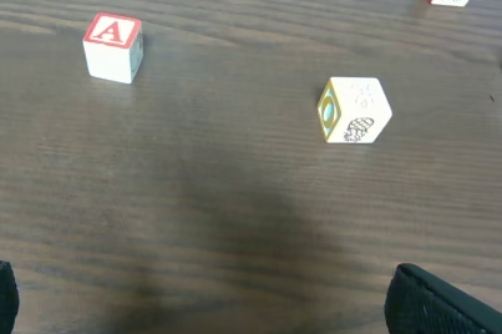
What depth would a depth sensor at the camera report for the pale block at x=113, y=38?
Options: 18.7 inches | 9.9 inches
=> 9.9 inches
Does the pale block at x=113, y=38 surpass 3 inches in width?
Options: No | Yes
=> No
